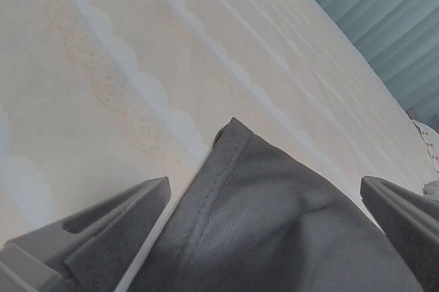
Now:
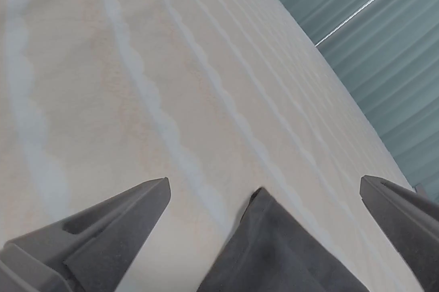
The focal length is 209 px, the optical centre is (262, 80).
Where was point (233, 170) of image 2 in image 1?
[178, 60]
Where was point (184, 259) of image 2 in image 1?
[108, 147]
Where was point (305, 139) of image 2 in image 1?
[276, 44]
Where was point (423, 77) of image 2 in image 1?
out of view
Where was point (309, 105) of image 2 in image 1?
[282, 18]
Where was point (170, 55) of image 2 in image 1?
out of view
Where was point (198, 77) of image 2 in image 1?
out of view
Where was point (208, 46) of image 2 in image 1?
out of view
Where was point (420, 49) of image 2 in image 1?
out of view
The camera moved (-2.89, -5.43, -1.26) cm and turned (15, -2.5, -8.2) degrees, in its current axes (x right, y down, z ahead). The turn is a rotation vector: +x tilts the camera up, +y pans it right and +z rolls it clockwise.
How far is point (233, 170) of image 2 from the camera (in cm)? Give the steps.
Same point in image 1: (178, 60)
Lens distortion: too large to triangulate
Depth by eye ≈ 15.2 cm
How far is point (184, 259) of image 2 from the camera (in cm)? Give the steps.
Same point in image 1: (108, 147)
Lens distortion: too large to triangulate
Depth by eye ≈ 8.3 cm
